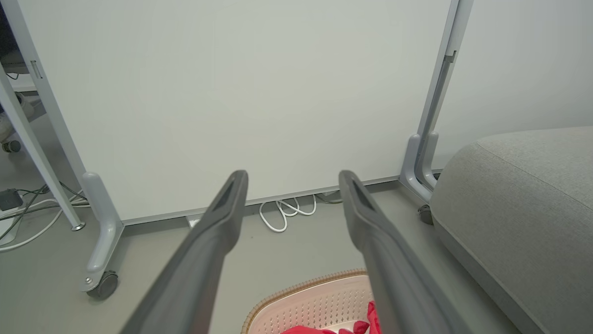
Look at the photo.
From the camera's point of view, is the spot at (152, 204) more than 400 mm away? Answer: yes
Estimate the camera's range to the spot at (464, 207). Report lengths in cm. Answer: 54.6
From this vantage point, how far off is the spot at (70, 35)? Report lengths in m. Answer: 0.451
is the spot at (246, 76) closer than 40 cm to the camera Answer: no
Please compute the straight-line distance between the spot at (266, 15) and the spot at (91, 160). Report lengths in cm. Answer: 53.9
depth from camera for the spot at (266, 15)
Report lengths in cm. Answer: 52.1
